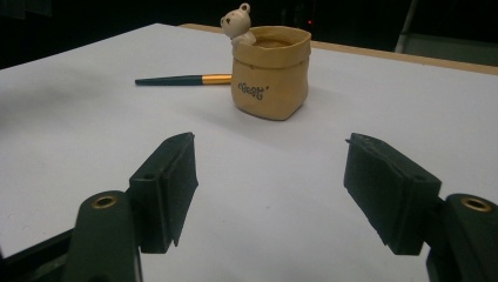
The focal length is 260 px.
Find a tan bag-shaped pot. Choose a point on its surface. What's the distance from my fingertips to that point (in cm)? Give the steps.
Where the fingertips would meet: at (268, 155), depth ≈ 11.2 cm
Tan bag-shaped pot: at (270, 62), depth ≈ 23.0 cm
Ahead = object depth - fingertip depth = 23.0 - 11.2 = 11.8 cm
Right of the fingertips ≈ 1.1 cm
Down from the fingertips ≈ -7.7 cm
Distance = √(ahead² + right² + down²) = √(11.8² + 1.1² + (-7.7)²) = 14.1 cm
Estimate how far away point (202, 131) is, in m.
0.263
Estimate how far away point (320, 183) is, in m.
0.197
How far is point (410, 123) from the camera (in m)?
0.251
